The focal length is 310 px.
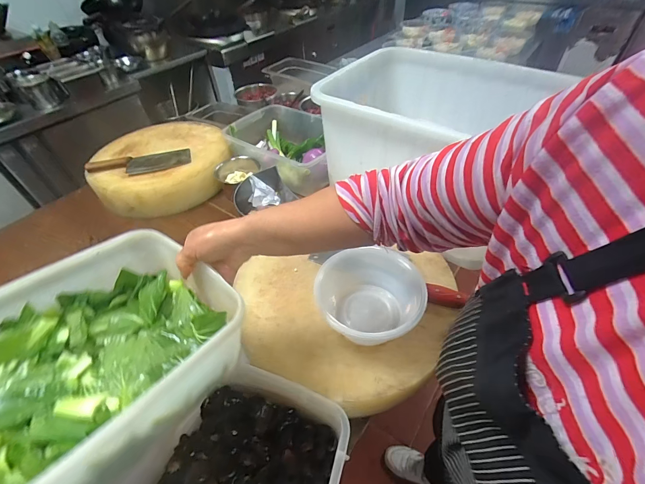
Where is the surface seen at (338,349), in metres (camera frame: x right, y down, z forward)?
(0.025, 0.175, 0.503)

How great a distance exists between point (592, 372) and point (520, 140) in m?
0.15

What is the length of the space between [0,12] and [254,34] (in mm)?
1328

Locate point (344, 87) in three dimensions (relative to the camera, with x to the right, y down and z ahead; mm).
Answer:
(53, -382, 769)

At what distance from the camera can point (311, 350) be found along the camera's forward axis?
0.50m

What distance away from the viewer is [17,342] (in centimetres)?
33.0

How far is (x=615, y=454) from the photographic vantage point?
168 mm

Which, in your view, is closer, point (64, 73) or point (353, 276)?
point (353, 276)

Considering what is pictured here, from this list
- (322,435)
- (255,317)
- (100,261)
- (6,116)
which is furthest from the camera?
(6,116)

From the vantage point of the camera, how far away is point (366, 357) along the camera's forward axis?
1.610 feet

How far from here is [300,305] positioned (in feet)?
1.85

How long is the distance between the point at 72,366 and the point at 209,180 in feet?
1.97

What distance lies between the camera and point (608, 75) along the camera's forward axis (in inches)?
7.30

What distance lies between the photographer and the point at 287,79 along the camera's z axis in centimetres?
122.1

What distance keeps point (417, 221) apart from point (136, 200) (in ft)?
2.59

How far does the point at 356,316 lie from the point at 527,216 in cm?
35.4

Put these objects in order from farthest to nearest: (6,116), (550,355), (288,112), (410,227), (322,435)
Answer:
(6,116), (288,112), (322,435), (410,227), (550,355)

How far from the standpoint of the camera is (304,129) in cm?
110.6

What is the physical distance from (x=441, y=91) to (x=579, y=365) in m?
0.80

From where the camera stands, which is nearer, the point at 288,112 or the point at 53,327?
the point at 53,327

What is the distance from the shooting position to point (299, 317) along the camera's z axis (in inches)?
21.52

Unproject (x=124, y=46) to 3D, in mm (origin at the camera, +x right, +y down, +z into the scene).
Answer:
(-1127, -1111, 1762)

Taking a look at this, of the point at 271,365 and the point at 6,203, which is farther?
the point at 6,203
